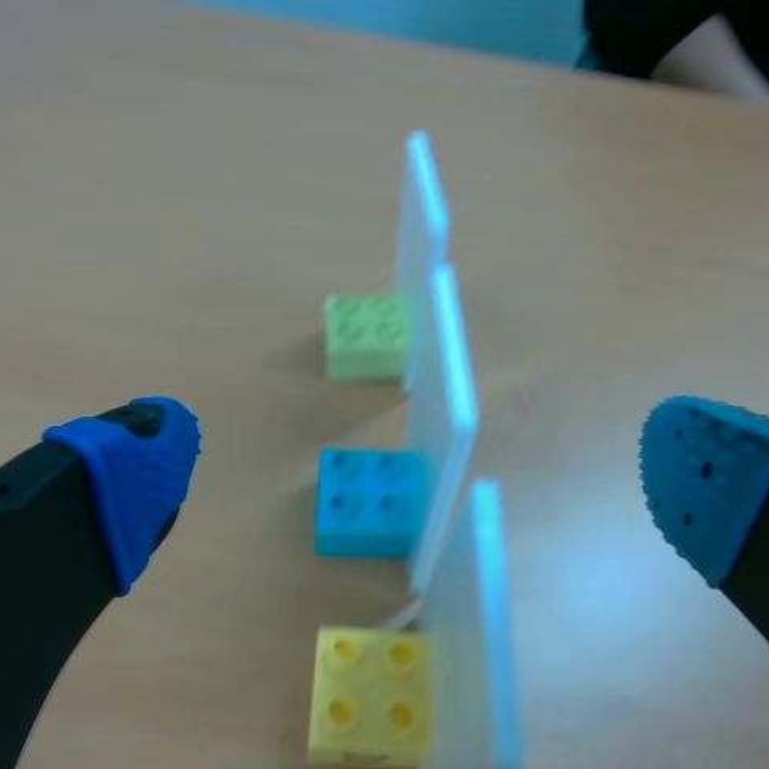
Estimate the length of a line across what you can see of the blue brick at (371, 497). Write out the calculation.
Actual size ≈ 3.9 cm
Opposite edges: (370, 557), (373, 448)
Size in the image = √((373 - 370)² + (557 - 448)²) = 109 px
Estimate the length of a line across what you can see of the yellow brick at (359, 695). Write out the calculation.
Actual size ≈ 3.3 cm
Opposite edges: (312, 693), (430, 700)
Size in the image = √((430 - 312)² + (700 - 693)²) = 118 px
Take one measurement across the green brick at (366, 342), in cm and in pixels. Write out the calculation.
Actual size ≈ 3.8 cm
Opposite edges: (366, 295), (366, 380)
Size in the image = 380 - 295 = 85 px
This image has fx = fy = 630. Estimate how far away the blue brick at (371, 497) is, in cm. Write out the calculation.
Depth = focal length · actual size / size in the image = 630 · 3.9 / 109 = 22.5 cm
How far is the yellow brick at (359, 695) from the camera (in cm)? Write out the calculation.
Depth = focal length · actual size / size in the image = 630 · 3.3 / 118 = 17.6 cm
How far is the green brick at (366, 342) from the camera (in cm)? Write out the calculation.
Depth = focal length · actual size / size in the image = 630 · 3.8 / 85 = 28.2 cm
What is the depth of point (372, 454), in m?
0.227
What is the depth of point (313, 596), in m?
0.217
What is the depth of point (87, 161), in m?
0.373
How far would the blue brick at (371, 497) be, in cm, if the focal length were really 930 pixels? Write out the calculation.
Depth = focal length · actual size / size in the image = 930 · 3.9 / 109 = 33.3 cm
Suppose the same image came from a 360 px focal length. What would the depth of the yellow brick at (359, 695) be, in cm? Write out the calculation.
Depth = focal length · actual size / size in the image = 360 · 3.3 / 118 = 10.1 cm
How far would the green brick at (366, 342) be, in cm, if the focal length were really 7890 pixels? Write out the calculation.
Depth = focal length · actual size / size in the image = 7890 · 3.8 / 85 = 352.7 cm
